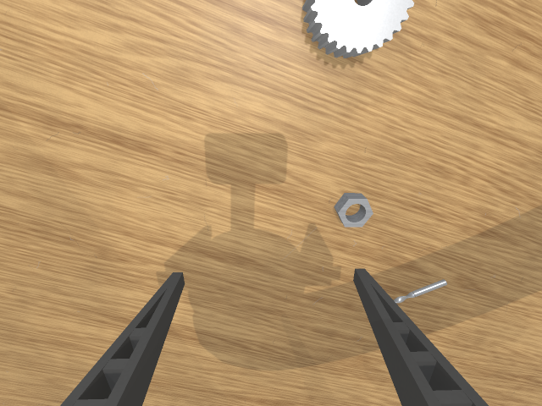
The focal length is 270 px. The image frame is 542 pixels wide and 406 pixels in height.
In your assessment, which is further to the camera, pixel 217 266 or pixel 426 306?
pixel 426 306

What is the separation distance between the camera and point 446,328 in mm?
223

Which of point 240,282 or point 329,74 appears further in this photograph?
point 240,282

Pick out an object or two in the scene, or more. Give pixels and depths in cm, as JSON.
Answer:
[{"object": "nut", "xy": [359, 215], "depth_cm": 17.4}]

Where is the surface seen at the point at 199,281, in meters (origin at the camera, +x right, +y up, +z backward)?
(-0.051, -0.056, -0.194)

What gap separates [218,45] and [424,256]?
7.47 inches

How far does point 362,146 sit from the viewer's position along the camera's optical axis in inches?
6.34

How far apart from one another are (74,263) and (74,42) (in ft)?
0.444

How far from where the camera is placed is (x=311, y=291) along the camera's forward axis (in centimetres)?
20.2

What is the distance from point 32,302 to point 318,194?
0.217 meters

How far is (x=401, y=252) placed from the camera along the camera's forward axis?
192 mm

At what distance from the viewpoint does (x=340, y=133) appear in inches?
6.20

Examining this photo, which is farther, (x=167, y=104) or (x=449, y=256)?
(x=449, y=256)

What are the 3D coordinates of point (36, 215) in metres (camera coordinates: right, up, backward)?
(-0.146, -0.008, -0.169)

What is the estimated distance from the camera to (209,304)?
0.664ft

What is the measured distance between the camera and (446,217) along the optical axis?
18.2 cm

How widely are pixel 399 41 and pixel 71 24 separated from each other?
0.538 ft

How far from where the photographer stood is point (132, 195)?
167 millimetres
